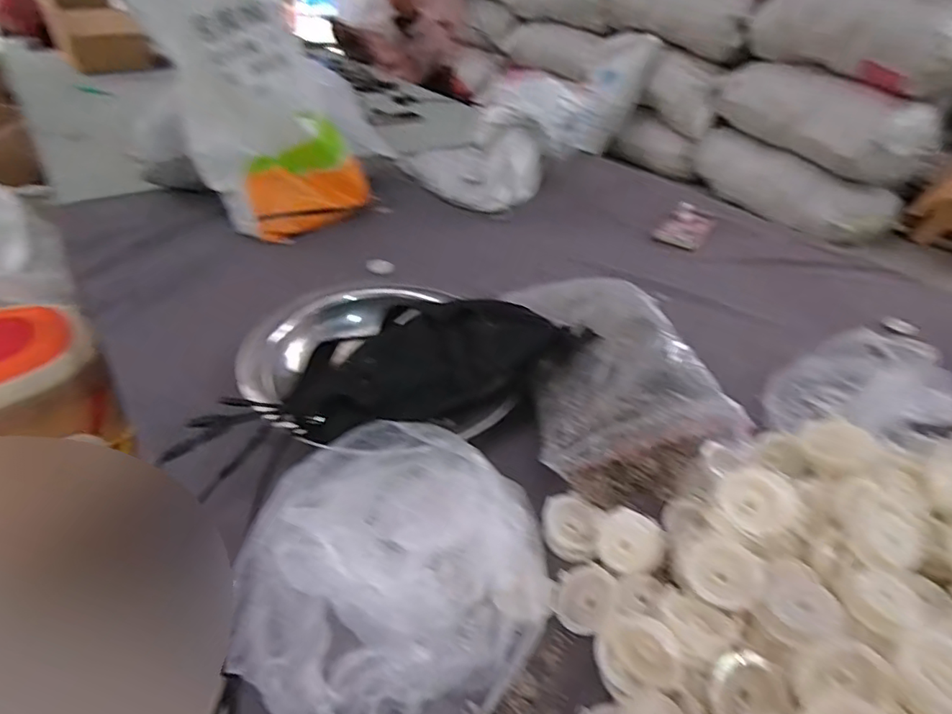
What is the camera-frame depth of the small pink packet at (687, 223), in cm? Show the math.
Opposite edges: (694, 205), (669, 246)
Physical span parallel to the image plane ≈ 9.6 cm
Apparent span = √((694 − 669)² + (246 − 205)²) = 48 px
Focal length ≈ 560 px
Distance = focal length × physical span / apparent span = 560 × 9.6 / 48 = 112.0 cm
